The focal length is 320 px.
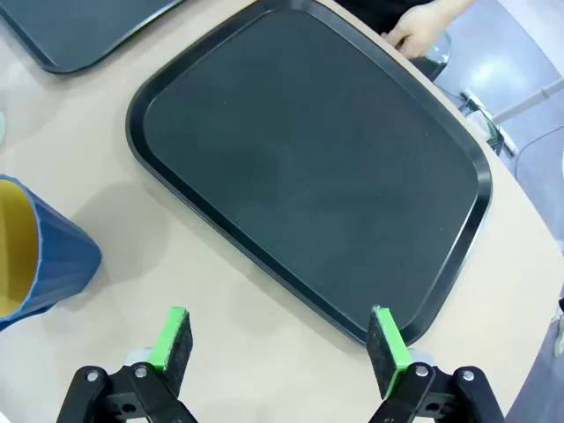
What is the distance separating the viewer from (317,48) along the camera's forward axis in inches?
12.03

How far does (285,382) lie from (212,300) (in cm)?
9.6

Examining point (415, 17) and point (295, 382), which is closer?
point (295, 382)

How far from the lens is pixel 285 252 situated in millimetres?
265

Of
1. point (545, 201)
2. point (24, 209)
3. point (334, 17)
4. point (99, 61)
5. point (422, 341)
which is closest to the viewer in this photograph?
point (24, 209)

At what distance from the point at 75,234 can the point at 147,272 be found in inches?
2.91

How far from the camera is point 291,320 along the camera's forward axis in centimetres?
26.2

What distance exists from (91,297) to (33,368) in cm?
10.1

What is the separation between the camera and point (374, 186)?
0.29 m

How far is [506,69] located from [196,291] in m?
2.45

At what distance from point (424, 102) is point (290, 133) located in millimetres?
171

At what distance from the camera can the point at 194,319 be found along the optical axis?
9.63 inches

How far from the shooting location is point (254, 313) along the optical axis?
256 millimetres

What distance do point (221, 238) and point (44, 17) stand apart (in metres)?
0.35

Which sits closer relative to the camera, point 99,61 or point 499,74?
point 99,61

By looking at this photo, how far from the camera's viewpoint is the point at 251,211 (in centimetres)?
26.5

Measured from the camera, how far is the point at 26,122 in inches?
9.11

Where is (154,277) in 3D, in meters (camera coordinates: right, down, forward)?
(-0.104, 0.046, 0.243)

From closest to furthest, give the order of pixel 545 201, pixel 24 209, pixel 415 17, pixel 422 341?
pixel 24 209 → pixel 422 341 → pixel 415 17 → pixel 545 201

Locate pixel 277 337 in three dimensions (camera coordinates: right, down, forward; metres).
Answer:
(-0.005, 0.098, 0.257)

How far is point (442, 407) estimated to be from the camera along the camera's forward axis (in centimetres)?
8.6

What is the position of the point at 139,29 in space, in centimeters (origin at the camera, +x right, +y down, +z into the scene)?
(-14.5, -19.3, 25.8)
